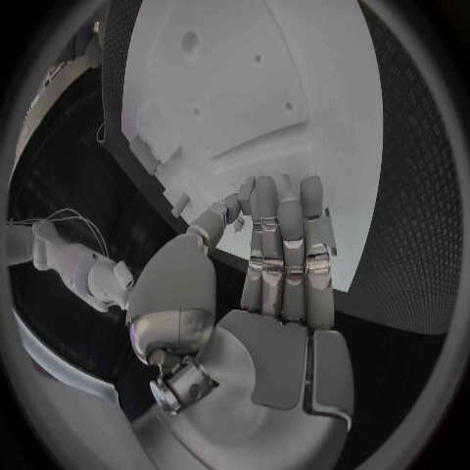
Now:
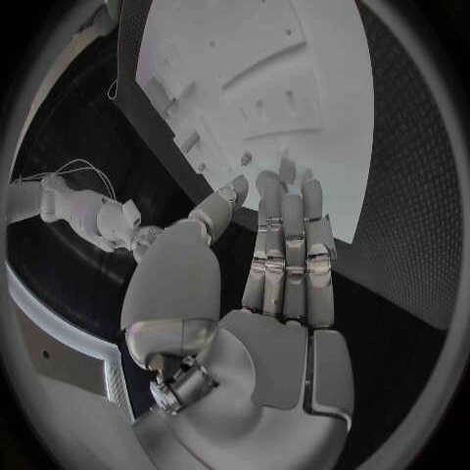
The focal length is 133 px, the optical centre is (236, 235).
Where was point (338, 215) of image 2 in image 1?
[335, 272]
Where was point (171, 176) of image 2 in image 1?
[164, 221]
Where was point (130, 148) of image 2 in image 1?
[122, 193]
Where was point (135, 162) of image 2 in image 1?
[127, 207]
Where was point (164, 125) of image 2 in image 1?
[155, 179]
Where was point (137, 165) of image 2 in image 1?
[129, 212]
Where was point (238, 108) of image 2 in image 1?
[231, 182]
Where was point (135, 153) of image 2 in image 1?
[127, 198]
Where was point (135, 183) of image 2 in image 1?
[128, 230]
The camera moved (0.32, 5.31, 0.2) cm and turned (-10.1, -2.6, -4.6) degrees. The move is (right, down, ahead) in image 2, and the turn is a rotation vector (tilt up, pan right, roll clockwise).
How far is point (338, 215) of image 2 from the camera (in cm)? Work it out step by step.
In image 1: (335, 272)
Lens distortion: too large to triangulate
Depth ≈ 16.9 cm
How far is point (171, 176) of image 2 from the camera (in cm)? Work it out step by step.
In image 1: (164, 221)
Lens distortion: too large to triangulate
Depth ≈ 66.3 cm
